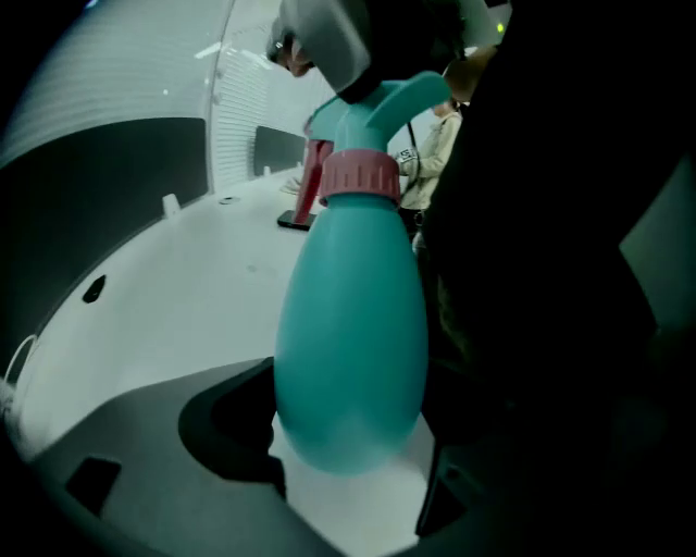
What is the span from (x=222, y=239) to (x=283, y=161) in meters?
0.90

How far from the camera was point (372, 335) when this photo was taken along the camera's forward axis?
60 mm

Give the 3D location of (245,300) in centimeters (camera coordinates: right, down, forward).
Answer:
(-11.9, 2.6, 17.1)

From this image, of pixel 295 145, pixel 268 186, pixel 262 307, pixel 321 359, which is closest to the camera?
pixel 321 359

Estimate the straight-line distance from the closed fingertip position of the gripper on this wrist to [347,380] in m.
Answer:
0.06

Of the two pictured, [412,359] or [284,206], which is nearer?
[412,359]

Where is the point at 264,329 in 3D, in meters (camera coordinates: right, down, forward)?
(-0.084, 0.051, 0.151)

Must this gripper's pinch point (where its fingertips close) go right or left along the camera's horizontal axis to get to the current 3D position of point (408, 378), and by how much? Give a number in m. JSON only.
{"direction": "right", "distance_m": 0.019}

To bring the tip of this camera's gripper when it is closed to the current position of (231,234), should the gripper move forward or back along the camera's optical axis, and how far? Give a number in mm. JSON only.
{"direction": "forward", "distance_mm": 158}

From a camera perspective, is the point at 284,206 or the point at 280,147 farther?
the point at 280,147

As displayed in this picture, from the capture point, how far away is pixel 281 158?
0.81m

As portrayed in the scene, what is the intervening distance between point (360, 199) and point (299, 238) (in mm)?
253

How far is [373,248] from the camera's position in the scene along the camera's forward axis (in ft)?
0.20

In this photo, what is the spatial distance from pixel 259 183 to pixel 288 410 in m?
0.80

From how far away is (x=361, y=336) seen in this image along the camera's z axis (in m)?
0.06

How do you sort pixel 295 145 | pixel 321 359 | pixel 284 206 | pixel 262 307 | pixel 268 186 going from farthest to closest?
1. pixel 295 145
2. pixel 268 186
3. pixel 284 206
4. pixel 262 307
5. pixel 321 359

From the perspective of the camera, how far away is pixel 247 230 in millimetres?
288

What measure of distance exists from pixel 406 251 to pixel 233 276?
0.715 ft

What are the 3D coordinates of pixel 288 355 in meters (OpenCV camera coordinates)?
(-0.026, 0.034, 0.066)

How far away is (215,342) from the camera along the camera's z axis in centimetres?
12.6

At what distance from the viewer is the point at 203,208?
34.0 cm

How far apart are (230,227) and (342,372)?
0.36 m

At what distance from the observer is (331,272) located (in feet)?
0.21

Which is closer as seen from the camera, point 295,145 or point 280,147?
point 280,147

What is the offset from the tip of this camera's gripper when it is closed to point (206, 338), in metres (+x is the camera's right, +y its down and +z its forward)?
(-0.146, 0.006, 0.015)

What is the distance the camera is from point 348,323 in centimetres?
6.0
